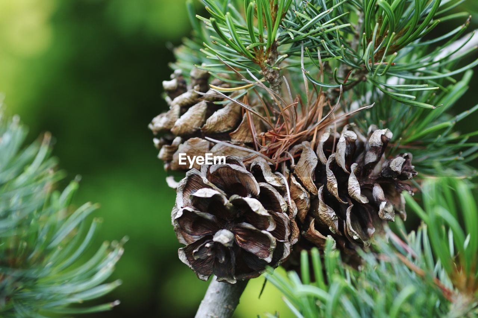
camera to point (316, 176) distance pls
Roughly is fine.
20 cm
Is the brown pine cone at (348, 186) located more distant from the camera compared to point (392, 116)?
No
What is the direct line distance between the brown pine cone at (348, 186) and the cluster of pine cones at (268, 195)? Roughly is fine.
3 cm
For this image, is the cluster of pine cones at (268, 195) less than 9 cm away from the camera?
No
